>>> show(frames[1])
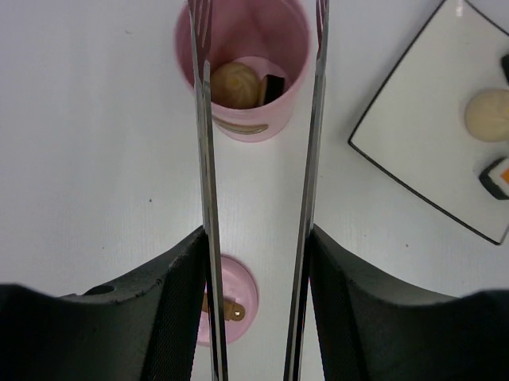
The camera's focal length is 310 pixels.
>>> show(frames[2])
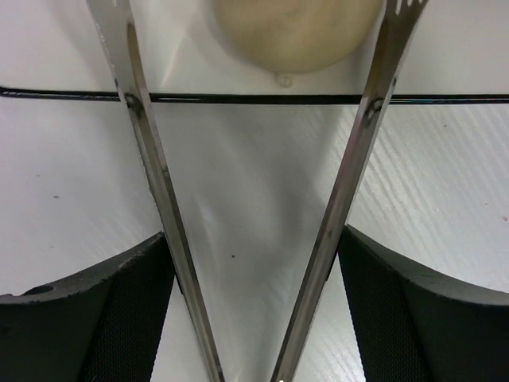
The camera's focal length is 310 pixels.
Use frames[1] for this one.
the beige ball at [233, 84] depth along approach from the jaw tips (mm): 234
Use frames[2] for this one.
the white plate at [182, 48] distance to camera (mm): 128
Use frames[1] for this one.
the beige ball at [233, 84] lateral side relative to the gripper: left
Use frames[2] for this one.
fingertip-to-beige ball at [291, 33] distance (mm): 87
